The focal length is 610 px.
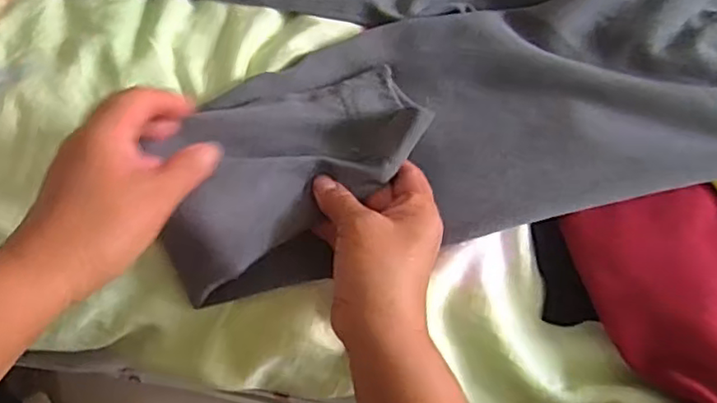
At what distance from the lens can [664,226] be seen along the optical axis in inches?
16.46

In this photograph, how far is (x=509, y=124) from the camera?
44.0cm

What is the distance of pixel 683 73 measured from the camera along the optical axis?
0.44 m

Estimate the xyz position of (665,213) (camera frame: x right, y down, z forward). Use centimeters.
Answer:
(19.0, 0.6, 42.1)

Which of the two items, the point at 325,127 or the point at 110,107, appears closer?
the point at 110,107

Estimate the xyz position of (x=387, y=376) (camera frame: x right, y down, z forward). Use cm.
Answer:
(1.3, 9.5, 34.8)

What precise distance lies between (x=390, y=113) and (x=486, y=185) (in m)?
0.08

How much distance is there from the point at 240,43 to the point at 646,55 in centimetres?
28.7

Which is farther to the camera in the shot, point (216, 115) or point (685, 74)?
point (685, 74)

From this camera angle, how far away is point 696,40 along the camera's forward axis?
452mm

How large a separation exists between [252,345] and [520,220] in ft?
0.66

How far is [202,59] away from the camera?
451 millimetres

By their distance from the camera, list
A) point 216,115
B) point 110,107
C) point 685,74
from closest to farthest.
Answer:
1. point 110,107
2. point 216,115
3. point 685,74

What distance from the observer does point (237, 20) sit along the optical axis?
46.2 cm

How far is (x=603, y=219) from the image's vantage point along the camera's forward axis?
1.395 ft

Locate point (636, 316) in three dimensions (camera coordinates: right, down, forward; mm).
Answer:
(169, 70, 417)

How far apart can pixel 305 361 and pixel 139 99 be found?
216 millimetres

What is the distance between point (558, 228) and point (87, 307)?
0.33 meters

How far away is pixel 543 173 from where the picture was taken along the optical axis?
0.43 m

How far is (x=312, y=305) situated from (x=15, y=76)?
277 mm

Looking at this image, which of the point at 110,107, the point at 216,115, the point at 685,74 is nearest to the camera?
the point at 110,107

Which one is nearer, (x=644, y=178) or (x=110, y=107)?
(x=110, y=107)

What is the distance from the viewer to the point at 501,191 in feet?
1.41
